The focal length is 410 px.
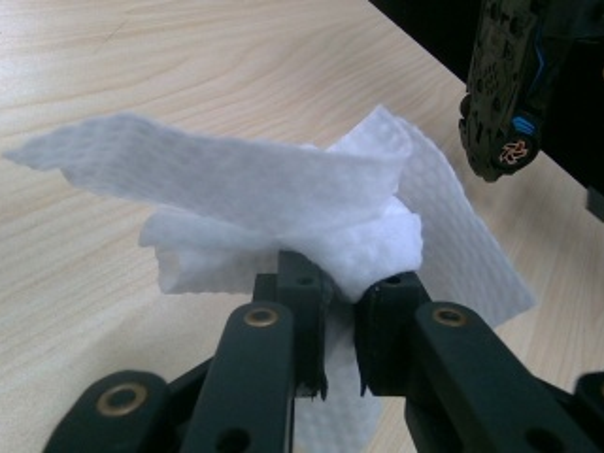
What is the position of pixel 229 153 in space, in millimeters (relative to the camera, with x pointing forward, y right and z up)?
(86, -15, 15)

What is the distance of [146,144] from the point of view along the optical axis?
8.8 cm

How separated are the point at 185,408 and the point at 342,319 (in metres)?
0.039

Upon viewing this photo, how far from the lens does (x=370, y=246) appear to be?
0.278 feet

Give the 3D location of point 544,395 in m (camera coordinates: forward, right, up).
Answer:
(0.052, 0.030, -0.021)

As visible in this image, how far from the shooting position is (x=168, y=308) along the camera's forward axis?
0.524 ft

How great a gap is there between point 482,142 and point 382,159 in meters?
0.236

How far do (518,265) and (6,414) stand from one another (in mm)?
291

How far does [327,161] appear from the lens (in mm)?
85

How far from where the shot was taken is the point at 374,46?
1.263 ft

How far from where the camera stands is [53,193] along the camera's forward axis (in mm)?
165

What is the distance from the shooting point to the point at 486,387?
0.177ft

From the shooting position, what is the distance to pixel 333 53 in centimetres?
34.0

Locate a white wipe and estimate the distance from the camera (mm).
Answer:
(299, 202), 89 mm

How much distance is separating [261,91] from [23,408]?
212mm

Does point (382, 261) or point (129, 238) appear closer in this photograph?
point (382, 261)

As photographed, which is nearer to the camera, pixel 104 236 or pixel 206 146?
pixel 206 146
